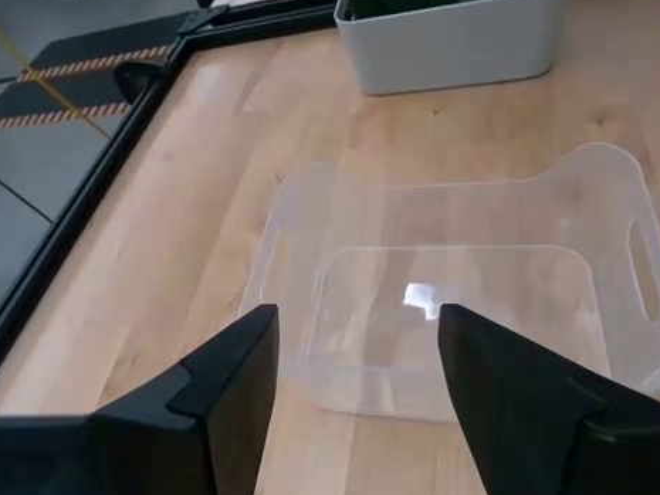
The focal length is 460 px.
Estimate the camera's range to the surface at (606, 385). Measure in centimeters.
6.7
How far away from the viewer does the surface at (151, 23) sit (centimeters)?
305.0
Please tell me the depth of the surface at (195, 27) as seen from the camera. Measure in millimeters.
632
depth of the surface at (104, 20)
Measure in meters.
3.328
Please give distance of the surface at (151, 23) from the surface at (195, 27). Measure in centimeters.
288.7
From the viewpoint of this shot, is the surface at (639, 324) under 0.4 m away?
yep
